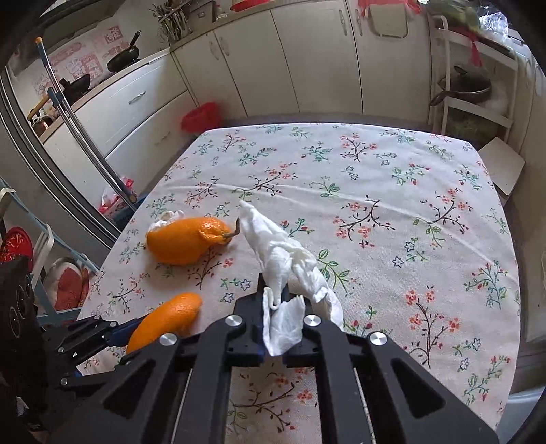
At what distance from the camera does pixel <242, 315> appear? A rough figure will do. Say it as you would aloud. eighty-five millimetres
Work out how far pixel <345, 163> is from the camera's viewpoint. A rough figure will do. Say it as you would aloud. two hundred twenty-five millimetres
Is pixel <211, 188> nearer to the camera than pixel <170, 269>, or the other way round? pixel <170, 269>
